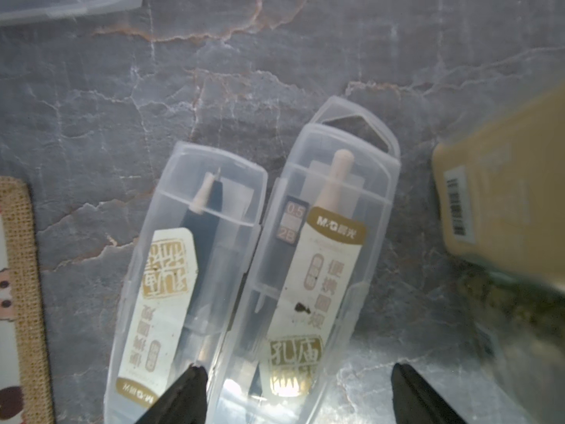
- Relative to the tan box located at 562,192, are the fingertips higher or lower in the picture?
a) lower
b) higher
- a
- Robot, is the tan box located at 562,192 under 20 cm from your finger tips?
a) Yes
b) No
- a
